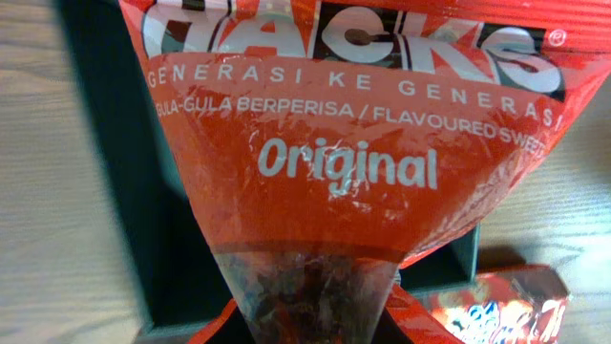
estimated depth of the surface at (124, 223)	6.0 inches
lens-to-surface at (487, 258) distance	11.2 inches
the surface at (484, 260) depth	11.2 inches
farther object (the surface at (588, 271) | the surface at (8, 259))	The surface at (588, 271)
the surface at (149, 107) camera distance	8.3 inches
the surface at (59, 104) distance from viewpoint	8.1 inches
